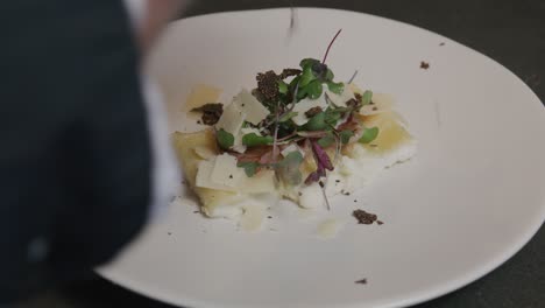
Operator: Actual length of the green leaf near (x=290, y=168), please. (Unit: cm) Digits only.
Robot: 1.9
Operator: Roughly how far is the green leaf near (x=290, y=168) from the shaved parmesan near (x=250, y=106) in the actual scene? (Unit: cm) Digits only.
Robot: 5.0
